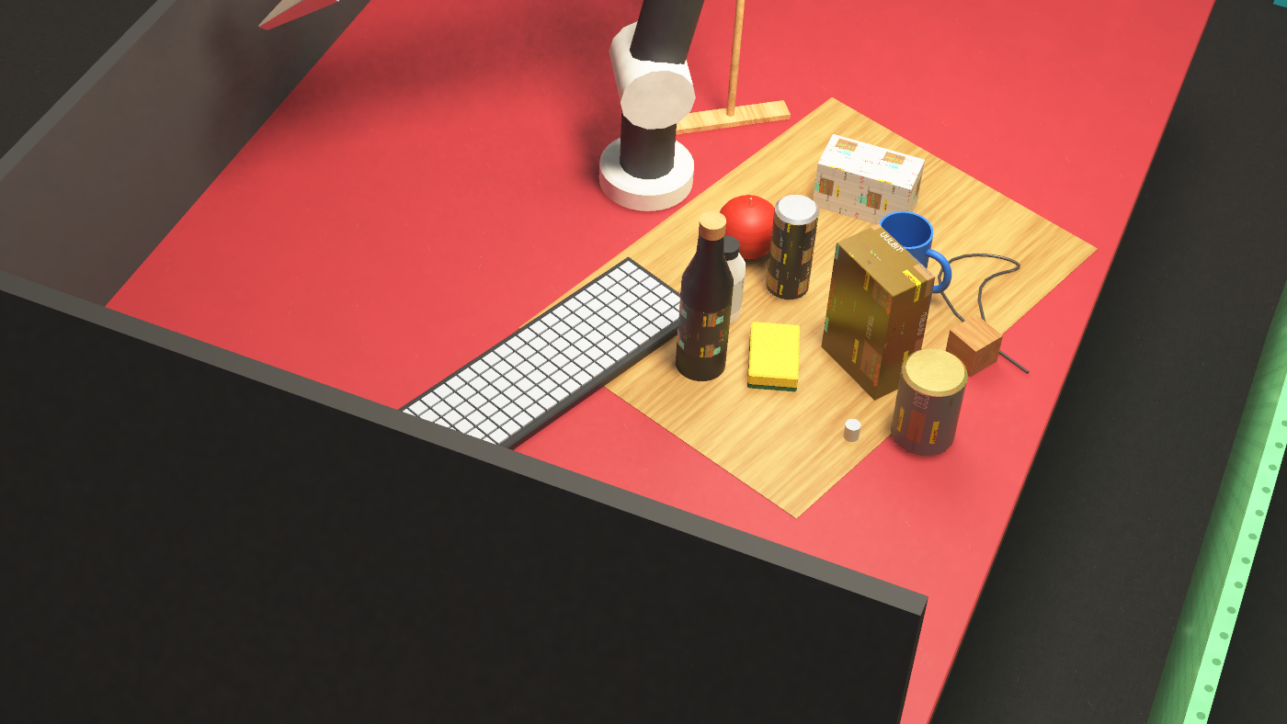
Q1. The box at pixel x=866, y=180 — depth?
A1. 268cm

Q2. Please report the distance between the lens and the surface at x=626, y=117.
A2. 261cm

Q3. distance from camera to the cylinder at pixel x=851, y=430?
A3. 245cm

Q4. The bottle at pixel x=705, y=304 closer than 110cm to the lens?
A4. no

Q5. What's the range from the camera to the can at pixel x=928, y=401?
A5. 238cm

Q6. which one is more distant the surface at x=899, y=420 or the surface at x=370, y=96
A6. the surface at x=370, y=96

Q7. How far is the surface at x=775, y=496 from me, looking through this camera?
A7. 240cm

